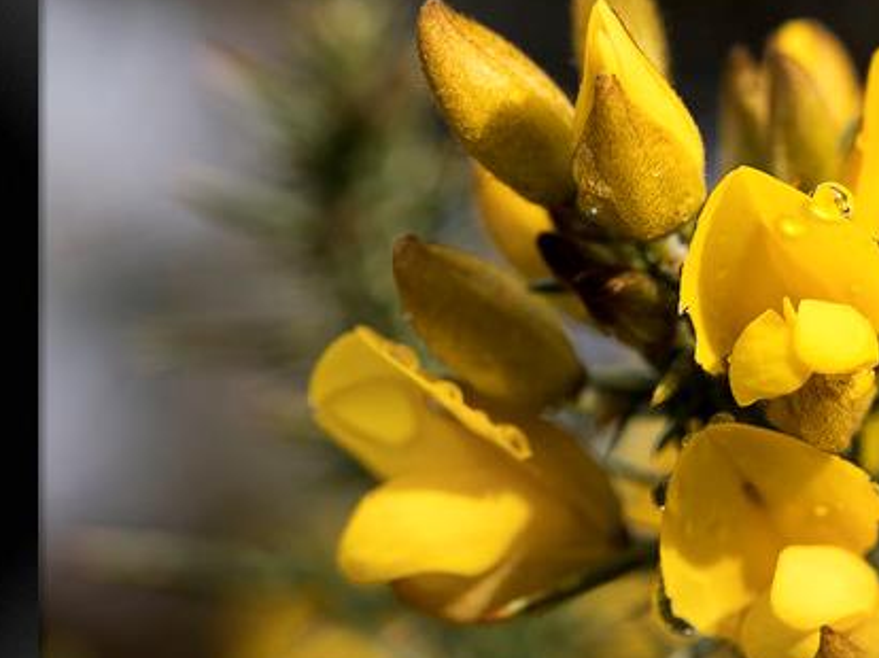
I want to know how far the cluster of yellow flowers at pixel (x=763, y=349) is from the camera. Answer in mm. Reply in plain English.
The z-distance from the camera to the cluster of yellow flowers at pixel (x=763, y=349) is 125 mm.
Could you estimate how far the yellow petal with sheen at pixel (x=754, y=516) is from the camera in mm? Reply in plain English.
In camera coordinates, the yellow petal with sheen at pixel (x=754, y=516) has a depth of 132 mm.
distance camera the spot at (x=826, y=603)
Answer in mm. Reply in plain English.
The spot at (x=826, y=603) has a depth from the camera of 127 mm.
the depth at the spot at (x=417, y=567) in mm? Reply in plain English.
The spot at (x=417, y=567) has a depth from the camera of 135 mm.
